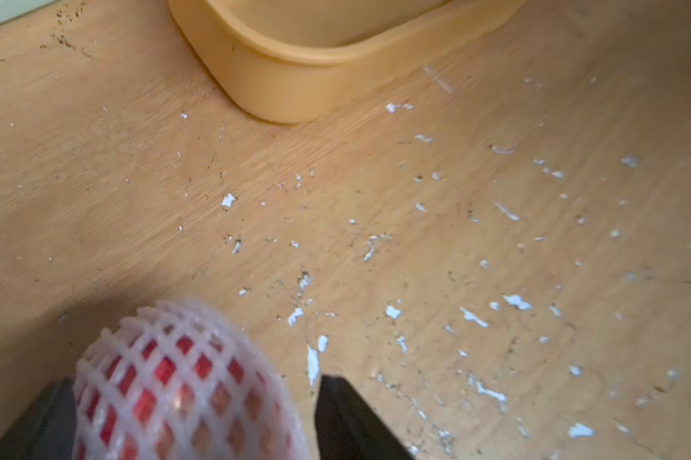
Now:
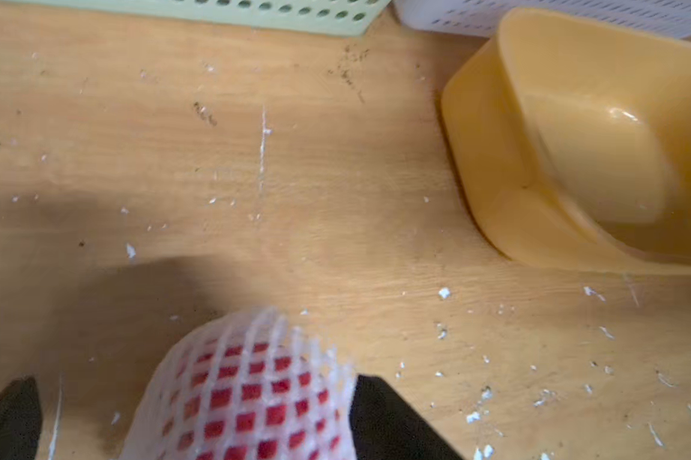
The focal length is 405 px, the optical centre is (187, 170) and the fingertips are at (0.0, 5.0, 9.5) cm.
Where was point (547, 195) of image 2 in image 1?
[260, 53]
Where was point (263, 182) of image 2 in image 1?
out of view
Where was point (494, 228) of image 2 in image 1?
[256, 106]
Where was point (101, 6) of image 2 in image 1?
out of view
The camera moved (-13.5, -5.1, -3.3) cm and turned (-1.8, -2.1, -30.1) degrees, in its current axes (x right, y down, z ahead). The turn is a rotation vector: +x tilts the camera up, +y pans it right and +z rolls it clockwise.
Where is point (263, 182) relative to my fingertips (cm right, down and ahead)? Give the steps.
Same point in image 1: out of view, so can't triangulate
Estimated depth ~ 24.5 cm
Right of the camera = (x - centre x) * depth / focal length = (263 - 187) * 24.5 / 405 = 4.6 cm
Down from the camera = (y - centre y) * depth / focal length = (182 - 170) * 24.5 / 405 = 0.7 cm
Offset = (right, down, depth) - fingertips = (4.6, 0.7, 24.5) - (0.0, 5.0, 9.5) = (4.6, -4.3, 15.0) cm
Would closing now pinch that exact spot? no
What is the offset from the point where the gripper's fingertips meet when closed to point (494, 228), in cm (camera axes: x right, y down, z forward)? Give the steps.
Same point in image 1: (256, 106)
Lens distortion: small
Corrected for the turn = (256, 106) rotated by (1.8, 2.1, 30.1) degrees = (297, 141)
Shift in x = 297 - 494 = -197 px
Pixels from centre = 297 - 187 = 110 px
Depth = (focal length * move right - pixels from centre * move ahead) / shift = (405 * (-13.5) - 110 * (-3.3)) / (-197) = (-5467.5 - (-363)) / (-197) = -5104.5 / (-197) = 25.9 cm
Right of the camera ~ 19.6 cm
Down from the camera ~ 3.4 cm
Offset = (right, down, depth) - fingertips = (19.6, 3.4, 25.9) - (0.0, 5.0, 9.5) = (19.6, -1.6, 16.4) cm
Would closing now pinch that exact spot? no
